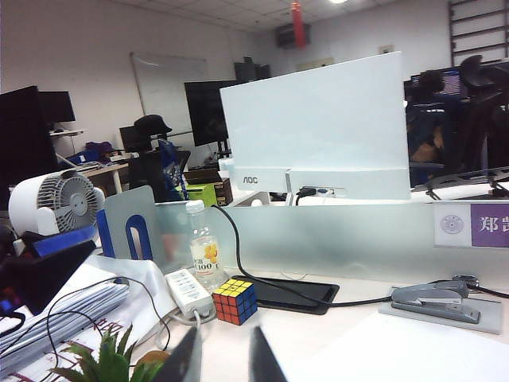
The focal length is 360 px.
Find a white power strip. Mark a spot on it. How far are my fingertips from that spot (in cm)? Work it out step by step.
Where the fingertips would meet: pixel (225, 330), depth ~ 9.6 cm
White power strip: pixel (187, 293), depth ~ 73.9 cm
Ahead = object depth - fingertip depth = 73.9 - 9.6 = 64.3 cm
Right of the fingertips ~ -13.8 cm
Down from the fingertips ~ 17.4 cm
Distance = sqrt(ahead**2 + right**2 + down**2) = sqrt(64.3**2 + (-13.8)**2 + 17.4**2) = 68.0 cm
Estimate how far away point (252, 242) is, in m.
0.882
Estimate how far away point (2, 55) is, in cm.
364.6
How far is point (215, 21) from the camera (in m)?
6.076
